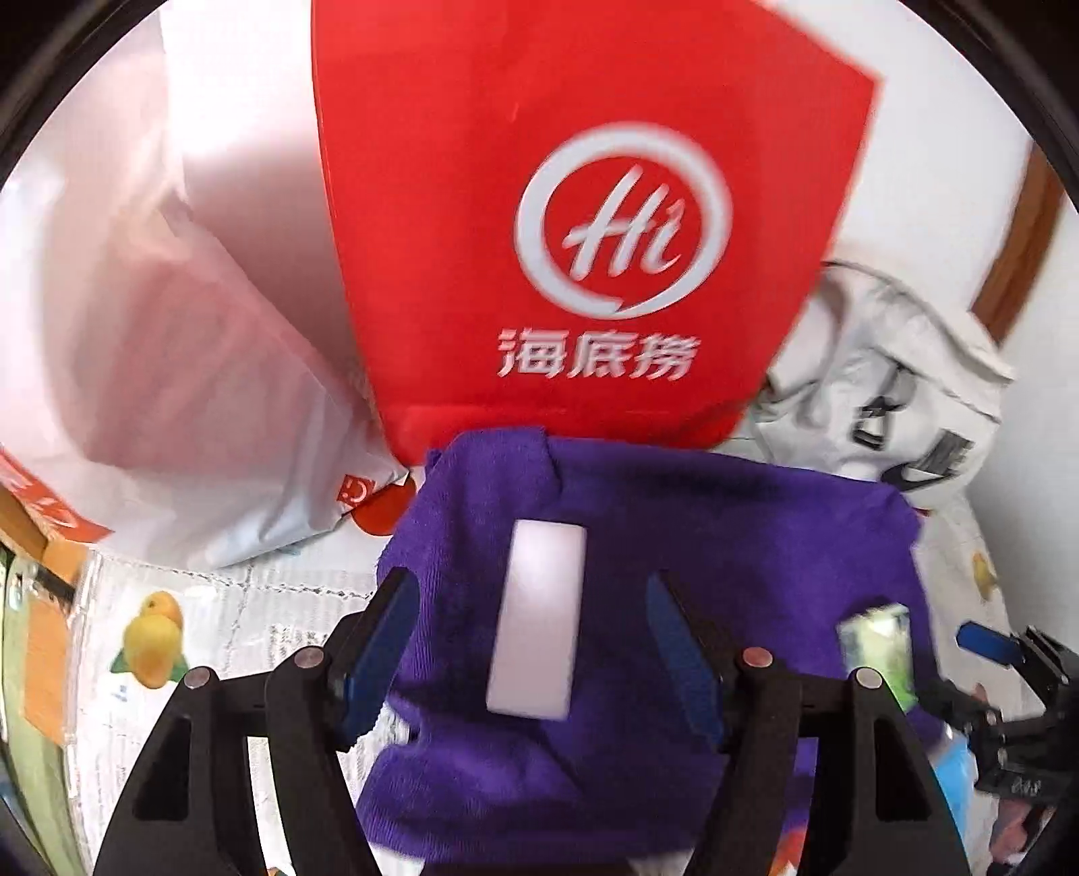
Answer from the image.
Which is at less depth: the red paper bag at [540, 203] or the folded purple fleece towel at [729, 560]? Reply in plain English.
Closer: the red paper bag

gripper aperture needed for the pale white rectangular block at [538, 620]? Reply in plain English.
Maybe 3.2 centimeters.

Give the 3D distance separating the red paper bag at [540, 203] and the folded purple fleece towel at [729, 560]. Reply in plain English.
Around 21.8 centimeters, point to point.

